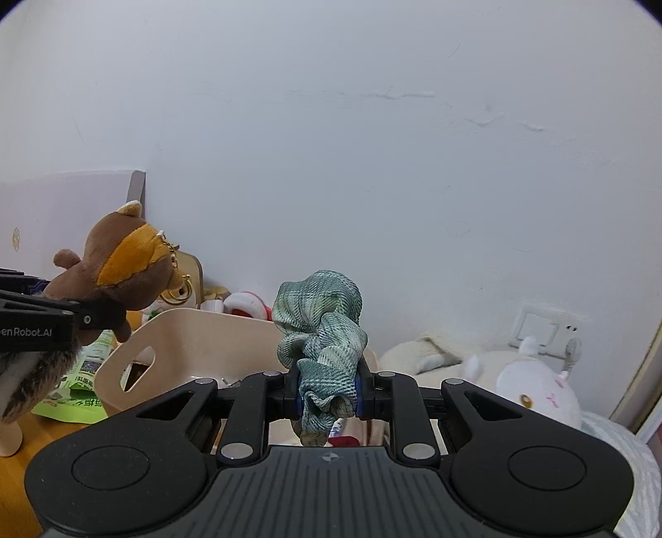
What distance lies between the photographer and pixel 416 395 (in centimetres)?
8.4

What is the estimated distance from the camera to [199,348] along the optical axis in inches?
16.40

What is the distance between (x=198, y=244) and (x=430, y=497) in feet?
2.027

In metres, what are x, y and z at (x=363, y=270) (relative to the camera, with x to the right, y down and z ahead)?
(0.057, -0.033, 0.511)

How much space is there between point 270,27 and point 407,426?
60.8 centimetres

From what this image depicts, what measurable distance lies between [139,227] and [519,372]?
408 millimetres

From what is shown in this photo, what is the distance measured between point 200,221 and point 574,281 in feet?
2.313

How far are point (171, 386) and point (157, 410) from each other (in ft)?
1.264

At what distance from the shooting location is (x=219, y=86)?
1.491ft

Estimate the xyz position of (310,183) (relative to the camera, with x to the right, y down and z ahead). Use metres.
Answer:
(-0.030, -0.173, 0.483)

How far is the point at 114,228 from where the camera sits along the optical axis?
17.1cm

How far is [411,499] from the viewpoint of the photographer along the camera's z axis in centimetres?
4.4

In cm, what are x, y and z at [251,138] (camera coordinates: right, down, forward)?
(-13.3, -26.2, 47.8)

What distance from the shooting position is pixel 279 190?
50.0cm

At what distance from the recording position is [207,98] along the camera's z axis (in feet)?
1.537

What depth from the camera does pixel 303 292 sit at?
0.455 ft

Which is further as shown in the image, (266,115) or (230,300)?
(230,300)

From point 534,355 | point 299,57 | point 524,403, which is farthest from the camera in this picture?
point 299,57

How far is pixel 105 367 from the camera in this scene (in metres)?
0.262

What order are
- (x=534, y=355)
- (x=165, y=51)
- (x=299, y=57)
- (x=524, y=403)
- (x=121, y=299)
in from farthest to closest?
1. (x=165, y=51)
2. (x=299, y=57)
3. (x=534, y=355)
4. (x=524, y=403)
5. (x=121, y=299)

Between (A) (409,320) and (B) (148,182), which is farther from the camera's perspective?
(B) (148,182)

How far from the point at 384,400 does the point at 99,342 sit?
0.509 metres
